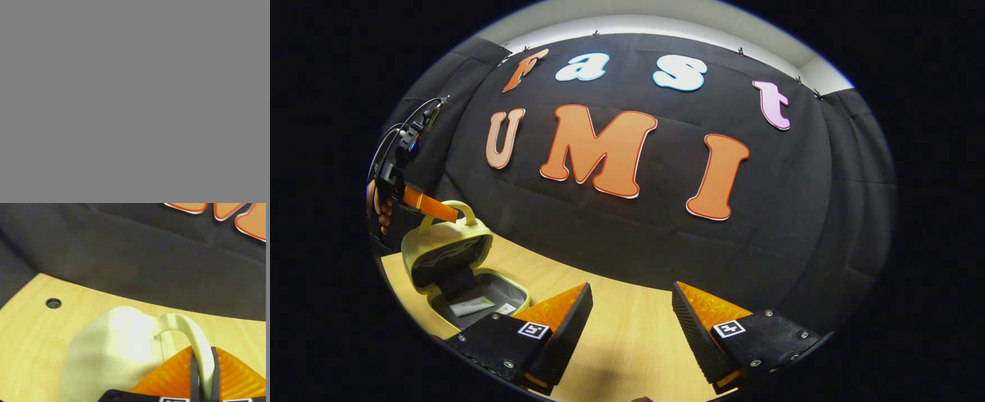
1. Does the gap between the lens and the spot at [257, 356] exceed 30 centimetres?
Yes
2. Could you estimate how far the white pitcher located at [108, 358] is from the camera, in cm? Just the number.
15.1
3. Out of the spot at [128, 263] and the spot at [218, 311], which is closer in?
spot at [128, 263]
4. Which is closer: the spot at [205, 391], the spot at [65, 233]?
spot at [205, 391]
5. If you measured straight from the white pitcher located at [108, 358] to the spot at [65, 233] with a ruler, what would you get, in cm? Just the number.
56.9
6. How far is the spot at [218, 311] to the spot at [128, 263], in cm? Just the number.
42.0
